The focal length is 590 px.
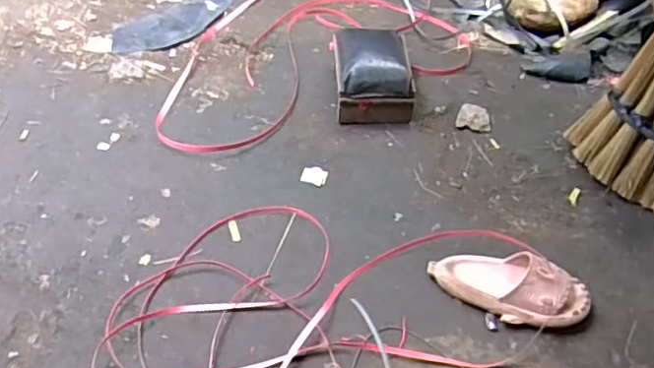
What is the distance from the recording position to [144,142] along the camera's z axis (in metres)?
1.300

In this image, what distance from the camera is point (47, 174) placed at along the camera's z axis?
4.002 feet

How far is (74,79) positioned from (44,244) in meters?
0.507

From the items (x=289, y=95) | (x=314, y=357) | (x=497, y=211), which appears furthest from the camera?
(x=289, y=95)

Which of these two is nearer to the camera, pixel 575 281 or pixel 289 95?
pixel 575 281

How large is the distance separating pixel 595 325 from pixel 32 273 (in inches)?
39.52

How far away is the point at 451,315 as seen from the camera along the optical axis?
1.027 metres

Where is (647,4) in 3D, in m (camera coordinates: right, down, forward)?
(0.738, -0.414, 1.360)

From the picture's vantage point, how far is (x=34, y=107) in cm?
135.3

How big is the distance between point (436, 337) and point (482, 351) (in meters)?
0.076

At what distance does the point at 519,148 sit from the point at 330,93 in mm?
454

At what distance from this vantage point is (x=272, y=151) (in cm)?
128.5

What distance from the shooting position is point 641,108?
1.105m

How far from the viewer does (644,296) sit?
1.052 m

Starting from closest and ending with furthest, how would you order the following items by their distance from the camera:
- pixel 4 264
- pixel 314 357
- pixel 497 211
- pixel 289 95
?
pixel 314 357
pixel 4 264
pixel 497 211
pixel 289 95

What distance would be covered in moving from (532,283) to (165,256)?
0.655 m

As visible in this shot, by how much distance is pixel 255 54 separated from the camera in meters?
1.525

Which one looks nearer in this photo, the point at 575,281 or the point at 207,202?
the point at 575,281

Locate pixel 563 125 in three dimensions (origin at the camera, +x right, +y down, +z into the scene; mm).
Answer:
(528, -131, 1319)

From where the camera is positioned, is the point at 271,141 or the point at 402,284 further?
the point at 271,141

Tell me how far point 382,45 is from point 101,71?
2.335 ft

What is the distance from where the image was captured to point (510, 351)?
3.237 ft

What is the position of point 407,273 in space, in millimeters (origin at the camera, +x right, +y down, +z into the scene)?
(146, 162, 1075)
